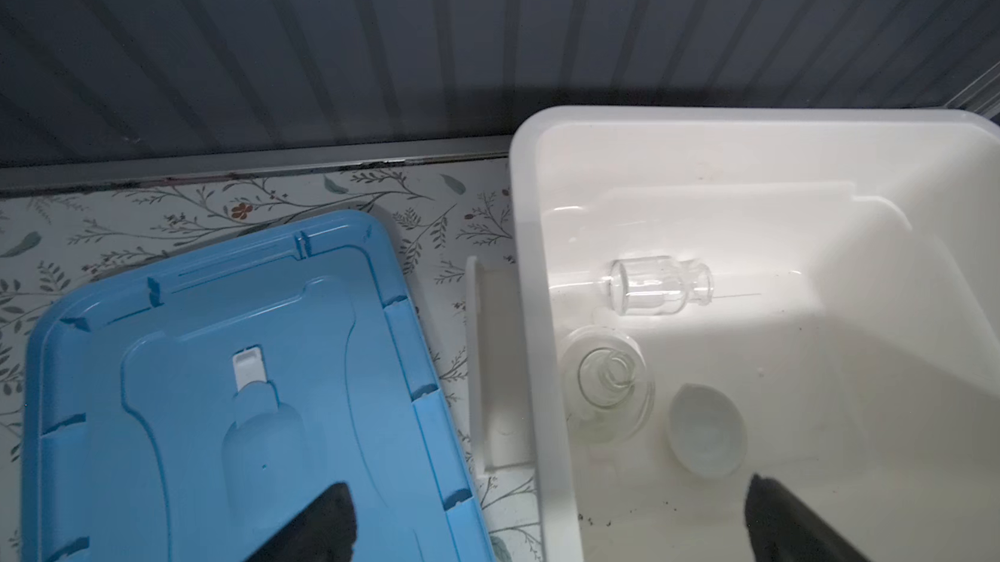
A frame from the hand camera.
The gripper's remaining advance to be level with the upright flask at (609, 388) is 20 cm.
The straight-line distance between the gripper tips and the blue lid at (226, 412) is 30 cm.
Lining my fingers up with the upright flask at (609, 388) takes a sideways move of 5 cm to the right.
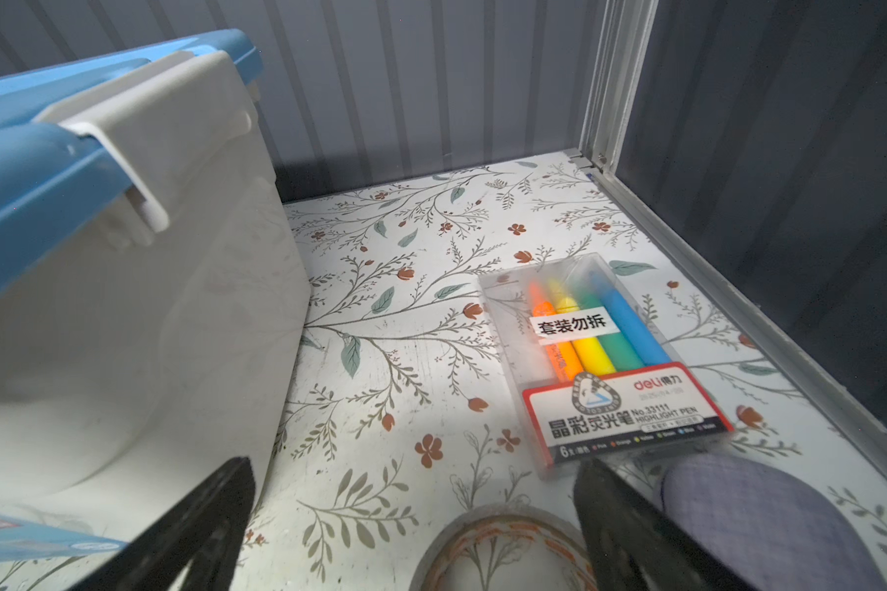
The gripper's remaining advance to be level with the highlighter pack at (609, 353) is 10 cm.
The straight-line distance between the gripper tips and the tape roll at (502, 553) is 10 cm.
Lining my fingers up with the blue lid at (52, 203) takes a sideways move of 8 cm to the left.
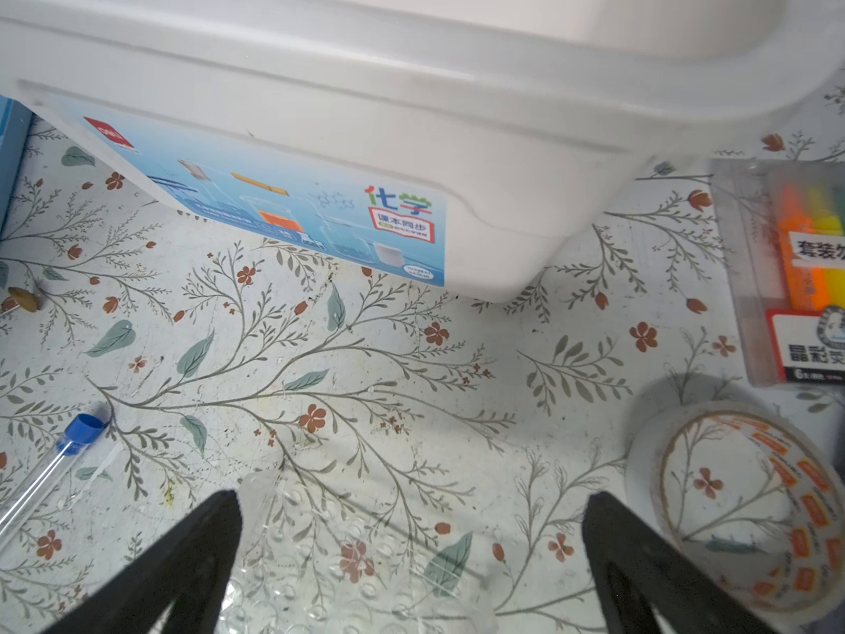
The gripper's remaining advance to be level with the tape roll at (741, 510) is 6 cm.
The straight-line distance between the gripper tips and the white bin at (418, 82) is 10 cm.
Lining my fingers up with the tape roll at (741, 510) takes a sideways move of 18 cm to the right.
